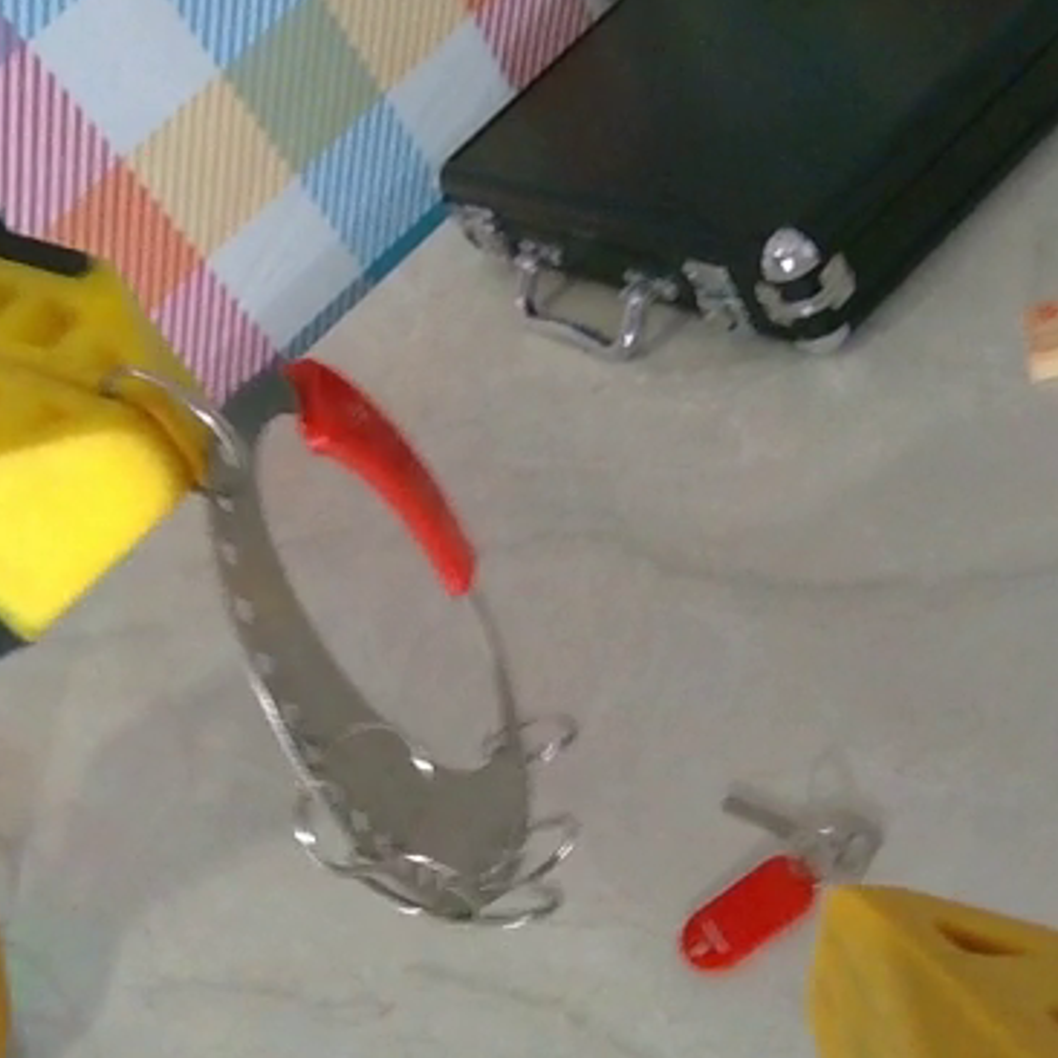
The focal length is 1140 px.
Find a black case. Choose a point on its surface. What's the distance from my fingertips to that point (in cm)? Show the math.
Where the fingertips would meet: at (403, 958), depth ≈ 9.3 cm
Black case: at (767, 134), depth ≈ 51.5 cm
Ahead = object depth − fingertip depth = 51.5 − 9.3 = 42.2 cm
Right of the fingertips ≈ 17.3 cm
Down from the fingertips ≈ -21.5 cm
Distance = √(ahead² + right² + down²) = √(42.2² + 17.3² + (-21.5)²) = 50.4 cm
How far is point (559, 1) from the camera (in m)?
0.843
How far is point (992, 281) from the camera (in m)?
0.476
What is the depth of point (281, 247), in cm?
80.6
